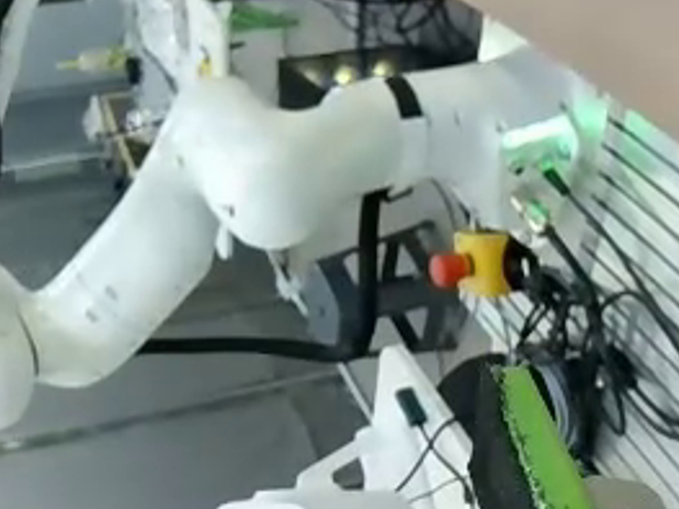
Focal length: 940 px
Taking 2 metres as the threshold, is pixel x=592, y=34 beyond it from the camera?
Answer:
No
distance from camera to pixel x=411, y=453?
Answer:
Relative to the camera, pixel x=411, y=453 sits at a depth of 1.208 metres.
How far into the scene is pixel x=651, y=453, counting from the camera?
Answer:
The range from the camera to pixel x=651, y=453 is 0.920 metres.
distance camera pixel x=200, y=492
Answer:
Looking through the camera, pixel x=200, y=492 is about 4.039 metres away.
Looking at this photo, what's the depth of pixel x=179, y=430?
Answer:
The distance between the lens and pixel x=179, y=430 is 4.254 metres.
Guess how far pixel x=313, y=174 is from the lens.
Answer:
Judging by eye, pixel x=313, y=174 is 0.837 metres from the camera.
